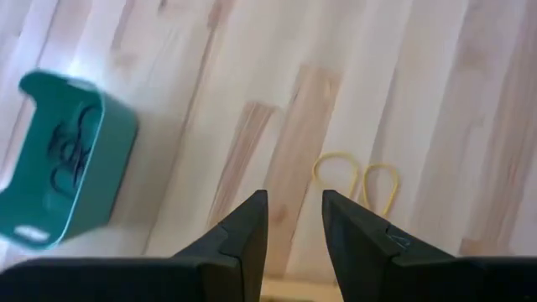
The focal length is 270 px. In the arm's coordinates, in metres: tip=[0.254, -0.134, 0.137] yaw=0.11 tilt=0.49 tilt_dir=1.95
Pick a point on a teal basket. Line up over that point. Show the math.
Teal basket: at (59, 196)
Where the gripper would land: (304, 192)
Gap right in the image ≈ -0.266 m
Gap up in the image ≈ -0.006 m
Image right, in the arm's axes = (cos(yaw), sin(yaw)) = (cos(0.11), sin(0.11)) = (0.994, 0.110)
Image up, in the arm's axes = (-sin(yaw), cos(yaw)) = (-0.110, 0.994)
Move = gap right × image right + gap up × image up = -0.266 × (0.994, 0.110) + (-0.006) × (-0.110, 0.994) = (-0.264, -0.035) m
Goal = tip + move = (0.254, -0.134) + (-0.264, -0.035) = (-0.010, -0.169) m
Length of the move = √((-0.264)² + (-0.035)²) = 0.266 m
Lined up before the move (within 0.02 m)? 0.266 ≥ 0.02, so no
